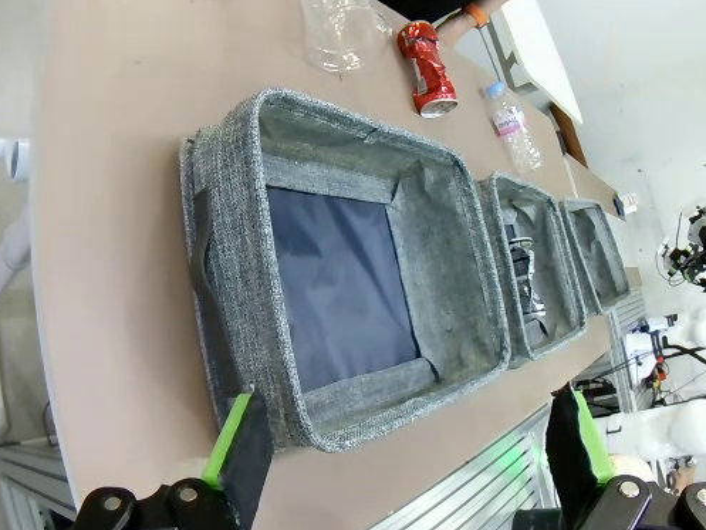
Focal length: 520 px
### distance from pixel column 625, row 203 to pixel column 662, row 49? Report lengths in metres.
1.477

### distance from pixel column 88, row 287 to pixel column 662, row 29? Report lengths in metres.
4.067

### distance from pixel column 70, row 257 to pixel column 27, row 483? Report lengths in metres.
0.563

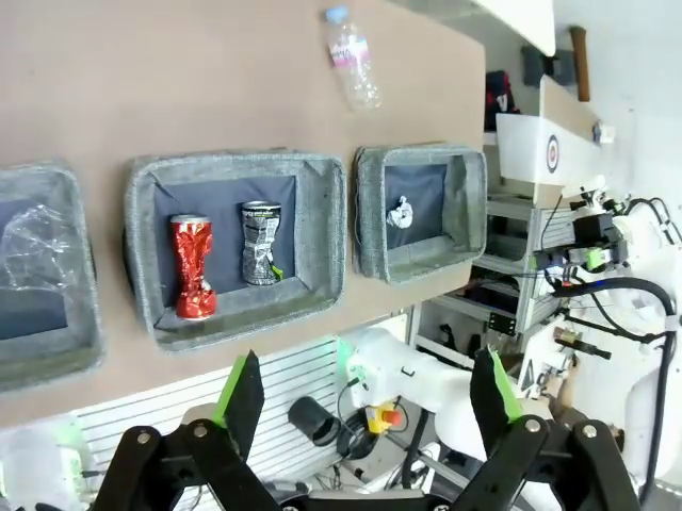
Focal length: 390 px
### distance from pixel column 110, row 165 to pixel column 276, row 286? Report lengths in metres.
0.269

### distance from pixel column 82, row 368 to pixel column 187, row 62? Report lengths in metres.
0.386

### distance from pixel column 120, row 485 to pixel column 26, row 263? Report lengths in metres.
0.440

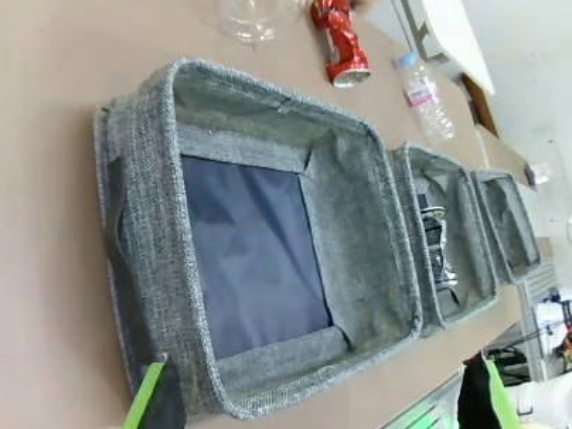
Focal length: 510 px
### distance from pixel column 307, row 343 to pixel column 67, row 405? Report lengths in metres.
0.237

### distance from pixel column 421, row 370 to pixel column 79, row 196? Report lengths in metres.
0.500

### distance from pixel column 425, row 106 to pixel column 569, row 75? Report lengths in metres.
3.432

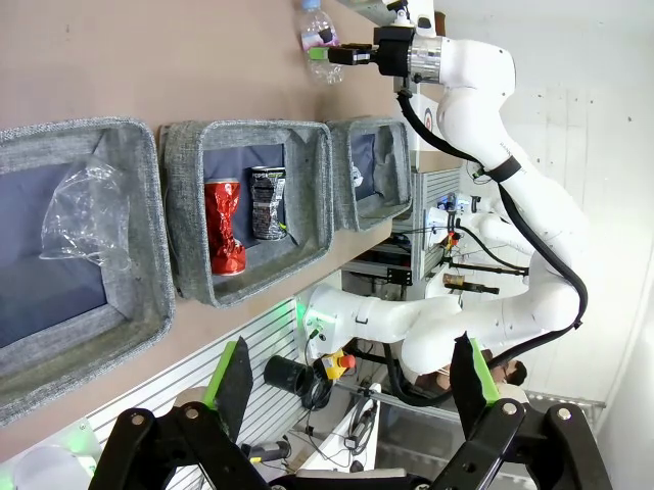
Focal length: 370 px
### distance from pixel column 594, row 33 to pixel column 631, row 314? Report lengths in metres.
2.828

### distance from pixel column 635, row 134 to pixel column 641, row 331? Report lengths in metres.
1.888

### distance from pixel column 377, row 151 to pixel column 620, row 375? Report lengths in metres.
3.815

